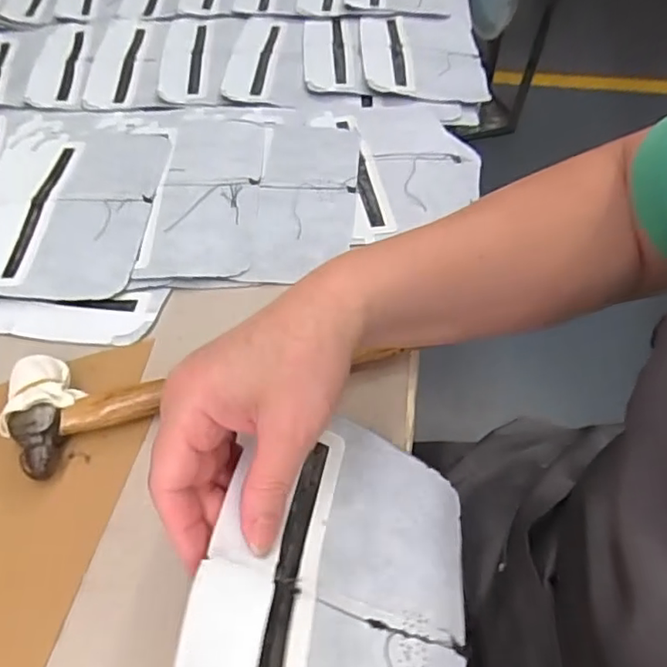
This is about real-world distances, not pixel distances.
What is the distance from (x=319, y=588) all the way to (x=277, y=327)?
4.79 inches

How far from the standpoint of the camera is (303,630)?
247mm

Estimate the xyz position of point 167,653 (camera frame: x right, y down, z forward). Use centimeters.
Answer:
(-8.1, 15.6, 27.5)

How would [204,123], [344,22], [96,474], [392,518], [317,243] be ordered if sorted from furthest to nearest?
[344,22]
[204,123]
[317,243]
[96,474]
[392,518]

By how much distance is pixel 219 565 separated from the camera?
24.1 cm

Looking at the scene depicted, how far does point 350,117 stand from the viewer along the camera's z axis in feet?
1.944

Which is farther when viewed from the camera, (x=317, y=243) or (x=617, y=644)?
(x=317, y=243)

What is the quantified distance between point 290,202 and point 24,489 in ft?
0.963

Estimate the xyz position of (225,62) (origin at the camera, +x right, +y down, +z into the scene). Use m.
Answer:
(-0.120, -0.297, 0.653)

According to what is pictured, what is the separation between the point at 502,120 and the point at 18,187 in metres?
2.200

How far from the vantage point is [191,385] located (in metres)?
0.241

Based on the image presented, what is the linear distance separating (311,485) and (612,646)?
146 millimetres

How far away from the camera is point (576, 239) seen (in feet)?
1.032

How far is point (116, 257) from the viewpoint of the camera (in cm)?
44.4

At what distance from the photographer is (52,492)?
327mm

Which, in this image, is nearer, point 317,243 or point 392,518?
point 392,518

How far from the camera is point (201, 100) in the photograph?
0.605 m

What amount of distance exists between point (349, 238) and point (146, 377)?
0.186 m

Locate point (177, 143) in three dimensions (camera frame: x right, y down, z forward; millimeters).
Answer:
(-142, -171, 534)

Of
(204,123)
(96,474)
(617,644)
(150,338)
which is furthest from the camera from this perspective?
(204,123)

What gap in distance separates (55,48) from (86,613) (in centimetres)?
62.5

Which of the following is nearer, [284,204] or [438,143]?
[284,204]

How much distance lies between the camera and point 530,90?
249.7cm
